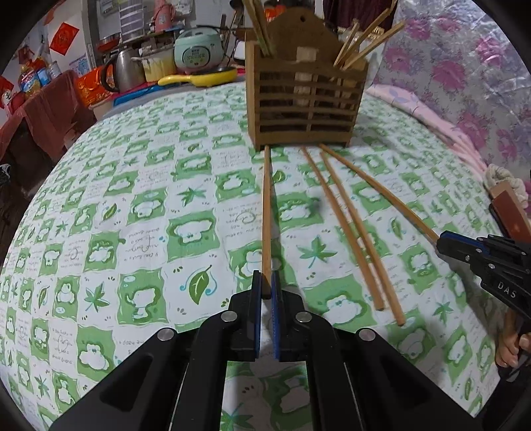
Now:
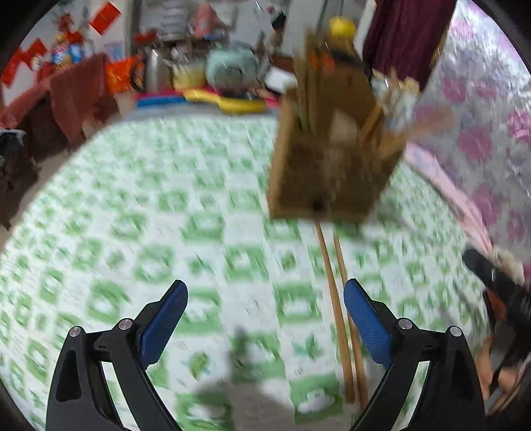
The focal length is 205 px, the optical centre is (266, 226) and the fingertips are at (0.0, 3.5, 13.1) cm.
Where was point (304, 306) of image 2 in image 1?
[303, 211]
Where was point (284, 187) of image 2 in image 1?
[260, 112]
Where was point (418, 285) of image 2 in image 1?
[419, 193]
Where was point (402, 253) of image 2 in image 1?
[394, 166]
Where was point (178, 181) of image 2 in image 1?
[163, 140]
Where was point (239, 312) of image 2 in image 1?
[235, 224]
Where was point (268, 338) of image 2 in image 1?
[270, 246]
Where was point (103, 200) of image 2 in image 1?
[94, 174]
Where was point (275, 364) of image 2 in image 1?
[282, 270]
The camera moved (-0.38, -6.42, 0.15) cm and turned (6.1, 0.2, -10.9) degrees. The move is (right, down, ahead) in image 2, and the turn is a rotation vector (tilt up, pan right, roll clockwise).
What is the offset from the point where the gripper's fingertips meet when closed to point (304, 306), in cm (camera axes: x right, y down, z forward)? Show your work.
In image 1: (303, 211)
Lens distortion: too large to triangulate
Depth by eye ≈ 18.2 cm
Right of the camera ≈ 3.7 cm
Down from the camera ≈ 7.7 cm
Offset = (right, down, depth) - fingertips = (3.7, 7.7, 18.2) - (0.0, 3.5, 13.1) = (3.7, 4.2, 5.1) cm
Between the fingers? no
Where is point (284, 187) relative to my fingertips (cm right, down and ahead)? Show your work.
In image 1: (260, 112)
Lens distortion: too large to triangulate
Depth by eye ≈ 21.9 cm
Right of the camera = (x - centre x) × depth / focal length = (284 - 266) × 21.9 / 205 = 1.9 cm
Down from the camera = (y - centre y) × depth / focal length = (187 - 226) × 21.9 / 205 = -4.2 cm
Offset = (right, down, depth) - fingertips = (1.9, -4.2, 21.9) - (0.0, 3.5, 13.1) = (1.9, -7.7, 8.8) cm
Between the fingers? no
